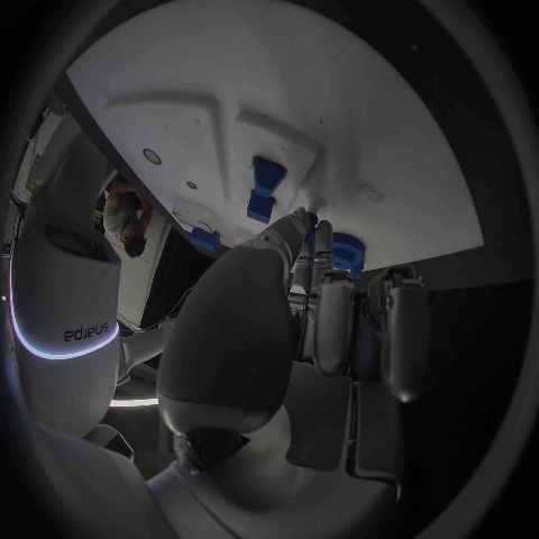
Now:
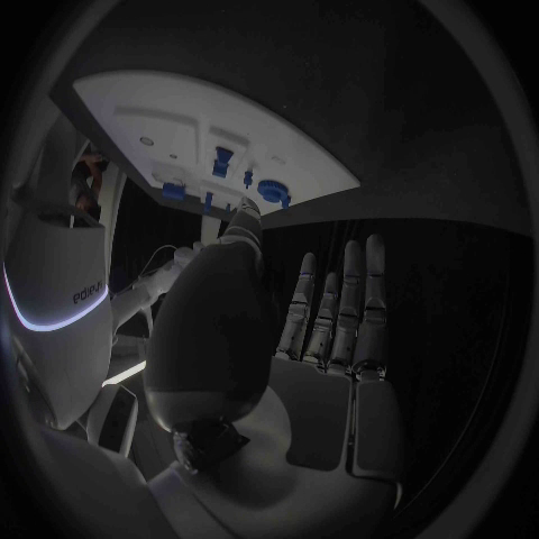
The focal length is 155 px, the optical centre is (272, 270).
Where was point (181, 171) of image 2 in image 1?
[208, 212]
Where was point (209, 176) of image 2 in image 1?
[245, 222]
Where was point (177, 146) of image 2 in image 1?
[192, 164]
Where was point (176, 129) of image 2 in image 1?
[182, 125]
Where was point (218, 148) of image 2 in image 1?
[257, 161]
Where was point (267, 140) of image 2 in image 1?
[360, 142]
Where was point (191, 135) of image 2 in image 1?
[207, 134]
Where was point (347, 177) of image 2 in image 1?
[471, 229]
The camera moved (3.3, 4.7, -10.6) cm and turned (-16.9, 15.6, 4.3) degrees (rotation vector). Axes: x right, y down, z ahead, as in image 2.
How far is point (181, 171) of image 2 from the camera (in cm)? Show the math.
In image 1: (208, 212)
Lens distortion: too large to triangulate
Estimated depth: about 25.9 cm
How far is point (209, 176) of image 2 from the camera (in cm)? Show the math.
In image 1: (245, 222)
Lens distortion: too large to triangulate
Estimated depth: about 28.9 cm
